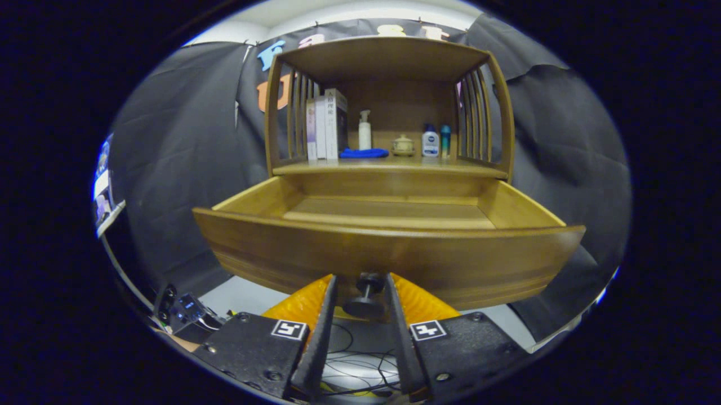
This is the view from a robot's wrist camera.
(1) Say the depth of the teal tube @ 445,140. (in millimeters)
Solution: Approximately 595 mm.
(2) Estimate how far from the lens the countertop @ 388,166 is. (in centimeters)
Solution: Approximately 34.6 cm.
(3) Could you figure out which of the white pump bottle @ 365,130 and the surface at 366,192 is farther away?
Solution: The white pump bottle @ 365,130.
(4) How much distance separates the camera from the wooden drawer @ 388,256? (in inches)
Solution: Approximately 5.5 in.
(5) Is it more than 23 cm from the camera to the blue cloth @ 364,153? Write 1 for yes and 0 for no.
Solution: 1
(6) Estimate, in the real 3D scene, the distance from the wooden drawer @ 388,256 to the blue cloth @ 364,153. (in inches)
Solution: Approximately 18.3 in.
